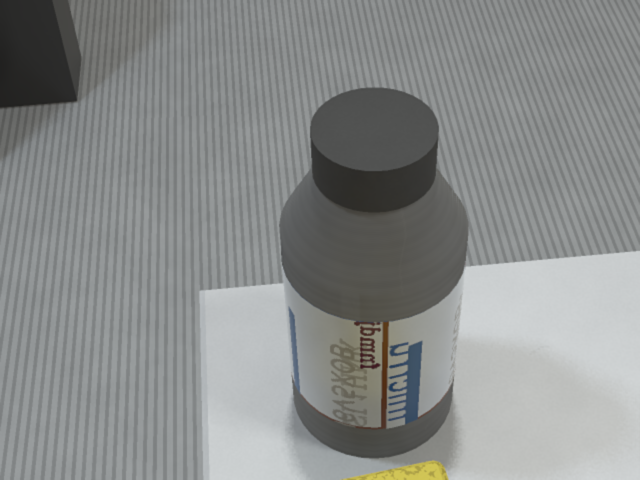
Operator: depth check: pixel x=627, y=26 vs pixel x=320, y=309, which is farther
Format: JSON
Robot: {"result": "pixel x=627, y=26"}
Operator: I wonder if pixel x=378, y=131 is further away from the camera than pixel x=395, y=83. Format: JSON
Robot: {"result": false}
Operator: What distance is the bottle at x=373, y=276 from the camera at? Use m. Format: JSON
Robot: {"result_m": 0.254}
